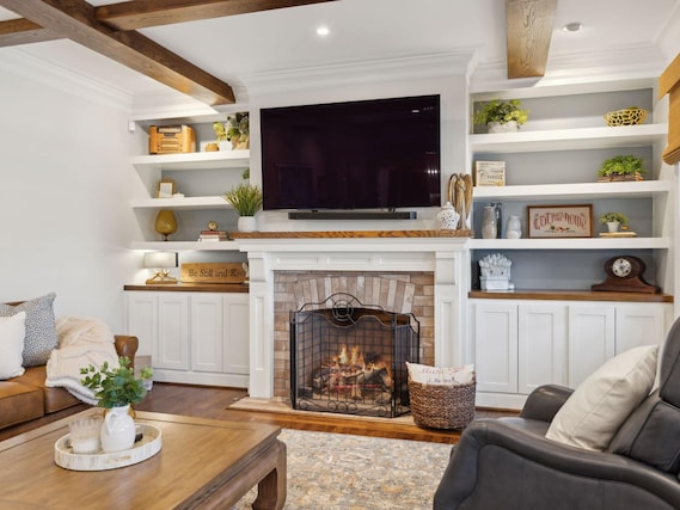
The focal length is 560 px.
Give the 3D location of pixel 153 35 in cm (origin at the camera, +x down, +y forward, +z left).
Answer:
(-140, 358, 119)

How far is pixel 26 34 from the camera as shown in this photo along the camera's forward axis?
10.9ft

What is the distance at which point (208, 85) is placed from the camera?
4280 millimetres

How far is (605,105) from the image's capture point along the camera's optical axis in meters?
4.25

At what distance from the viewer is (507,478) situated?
5.88 ft

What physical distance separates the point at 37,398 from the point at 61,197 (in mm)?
1783

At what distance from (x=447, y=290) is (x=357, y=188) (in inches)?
39.0

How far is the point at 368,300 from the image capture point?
417 centimetres

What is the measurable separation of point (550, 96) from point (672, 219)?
4.28 ft

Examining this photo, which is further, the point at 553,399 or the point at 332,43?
the point at 332,43

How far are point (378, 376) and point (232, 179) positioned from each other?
2.31m

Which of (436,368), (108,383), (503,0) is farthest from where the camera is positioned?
(436,368)

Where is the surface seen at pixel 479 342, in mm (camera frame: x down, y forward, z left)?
(635, 4068, -1018)

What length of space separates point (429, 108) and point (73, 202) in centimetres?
284

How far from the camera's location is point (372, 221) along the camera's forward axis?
4166 mm

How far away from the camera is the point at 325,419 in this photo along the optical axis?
3874 millimetres

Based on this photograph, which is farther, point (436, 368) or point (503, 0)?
point (436, 368)

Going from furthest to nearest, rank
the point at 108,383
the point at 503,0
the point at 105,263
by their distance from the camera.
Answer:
the point at 105,263
the point at 503,0
the point at 108,383

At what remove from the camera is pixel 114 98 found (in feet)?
15.8

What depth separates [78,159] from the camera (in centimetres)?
448

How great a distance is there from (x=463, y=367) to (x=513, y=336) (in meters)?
0.54

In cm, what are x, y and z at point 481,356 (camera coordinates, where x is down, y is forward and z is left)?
(74, 407, -103)
